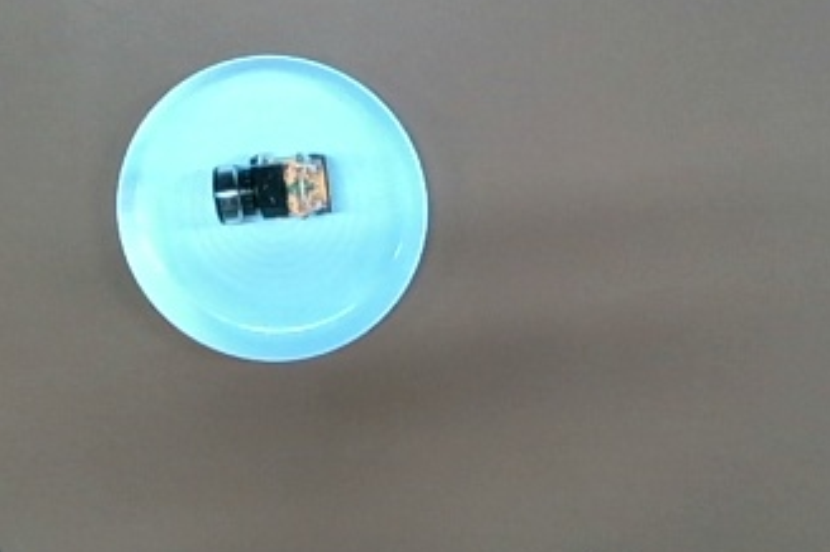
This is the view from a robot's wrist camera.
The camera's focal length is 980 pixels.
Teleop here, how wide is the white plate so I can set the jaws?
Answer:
0.185 metres
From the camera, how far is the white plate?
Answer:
0.610 metres
